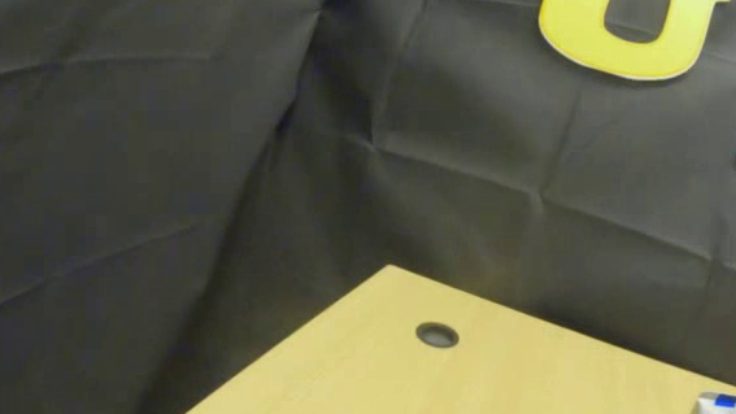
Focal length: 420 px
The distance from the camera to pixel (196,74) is 76 cm.
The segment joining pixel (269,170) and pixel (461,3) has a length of 63 cm.
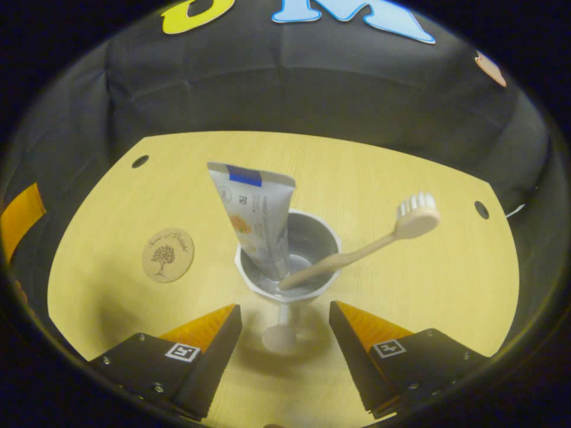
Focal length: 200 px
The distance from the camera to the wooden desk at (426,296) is 18 cm.
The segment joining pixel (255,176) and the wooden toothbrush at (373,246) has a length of 7 cm.
